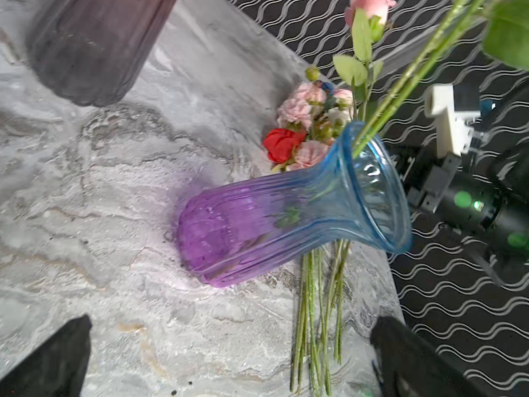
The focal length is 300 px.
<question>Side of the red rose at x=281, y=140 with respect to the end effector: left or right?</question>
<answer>right</answer>
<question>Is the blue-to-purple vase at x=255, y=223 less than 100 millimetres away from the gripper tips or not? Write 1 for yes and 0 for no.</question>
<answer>0</answer>
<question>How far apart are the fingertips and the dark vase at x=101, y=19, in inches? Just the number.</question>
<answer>9.6</answer>
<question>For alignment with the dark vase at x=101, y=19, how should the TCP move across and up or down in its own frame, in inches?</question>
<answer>left by 4.3; up by 3.1</answer>
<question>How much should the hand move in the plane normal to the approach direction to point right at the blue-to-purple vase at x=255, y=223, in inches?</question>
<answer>right by 0.7; down by 3.0</answer>
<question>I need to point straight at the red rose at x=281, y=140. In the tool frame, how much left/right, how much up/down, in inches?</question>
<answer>right by 3.1; down by 4.0</answer>
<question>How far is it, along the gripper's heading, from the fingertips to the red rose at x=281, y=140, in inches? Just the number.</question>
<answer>16.2</answer>
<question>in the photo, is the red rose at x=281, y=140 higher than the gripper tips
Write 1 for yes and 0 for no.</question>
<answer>1</answer>
